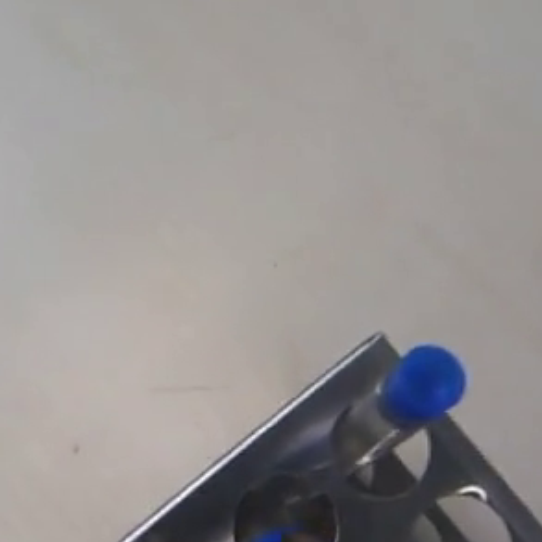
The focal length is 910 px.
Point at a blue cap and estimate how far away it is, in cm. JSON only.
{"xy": [424, 387], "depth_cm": 15.2}
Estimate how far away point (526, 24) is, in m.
0.309
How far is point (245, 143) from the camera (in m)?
0.284
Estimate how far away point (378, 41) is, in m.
0.299
